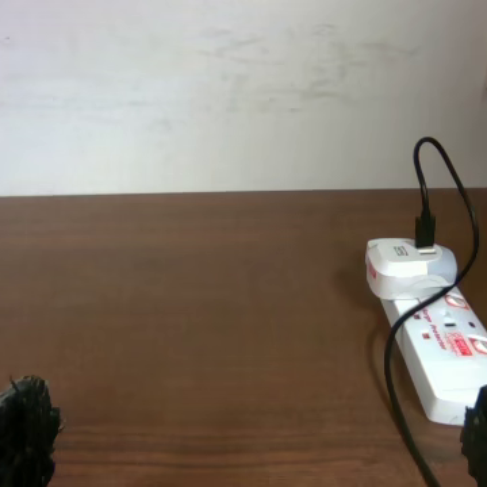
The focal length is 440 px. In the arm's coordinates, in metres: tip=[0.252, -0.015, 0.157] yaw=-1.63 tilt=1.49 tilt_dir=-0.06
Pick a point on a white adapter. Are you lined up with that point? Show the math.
White adapter: pixel (453, 357)
Going straight down, the gripper lands: below the image
Gap right in the image ≈ 0.129 m
Gap up in the image ≈ 0.161 m
Image right, in the arm's axes = (cos(yaw), sin(yaw)) = (cos(-1.63), sin(-1.63)) = (-0.059, -0.998)
Image up, in the arm's axes = (-sin(yaw), cos(yaw)) = (0.998, -0.059)
Move = gap right × image right + gap up × image up = 0.129 × (-0.059, -0.998) + 0.161 × (0.998, -0.059) = (0.153, -0.138) m
New position = tip + move = (0.252, -0.015) + (0.153, -0.138) = (0.405, -0.153) m
Distance to move = √(0.153² + (-0.138)²) = 0.206 m
Lined up (within 0.02 m)? 0.206 ≥ 0.02, so no
